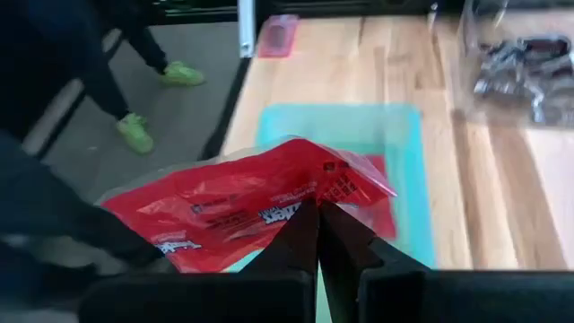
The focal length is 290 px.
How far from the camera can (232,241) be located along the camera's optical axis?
11.9 cm

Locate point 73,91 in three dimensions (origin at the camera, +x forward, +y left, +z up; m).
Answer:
(1.922, 1.463, 0.471)

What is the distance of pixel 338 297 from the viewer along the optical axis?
7.7cm

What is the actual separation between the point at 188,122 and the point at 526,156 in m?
1.533

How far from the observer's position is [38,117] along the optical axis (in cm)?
179.0

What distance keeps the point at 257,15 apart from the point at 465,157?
44.5 cm

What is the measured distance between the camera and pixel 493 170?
352 mm

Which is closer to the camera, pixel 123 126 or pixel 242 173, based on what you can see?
pixel 242 173

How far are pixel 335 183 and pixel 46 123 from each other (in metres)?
2.313

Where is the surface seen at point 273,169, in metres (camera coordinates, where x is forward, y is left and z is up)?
(0.109, 0.007, -0.003)

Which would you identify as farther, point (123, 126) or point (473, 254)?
point (123, 126)

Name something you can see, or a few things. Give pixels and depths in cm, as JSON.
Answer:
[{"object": "green tray", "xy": [408, 171], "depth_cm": 35.3}, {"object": "packet", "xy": [242, 211], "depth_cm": 11.3}]

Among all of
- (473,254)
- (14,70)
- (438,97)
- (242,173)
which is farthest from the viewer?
(14,70)

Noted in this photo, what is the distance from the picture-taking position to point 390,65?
1.529 feet

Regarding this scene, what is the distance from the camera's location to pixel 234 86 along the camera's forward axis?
1.611 ft

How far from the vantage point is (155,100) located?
1.741 m

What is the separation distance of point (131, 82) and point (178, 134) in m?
0.643

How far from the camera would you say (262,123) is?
36.2 cm
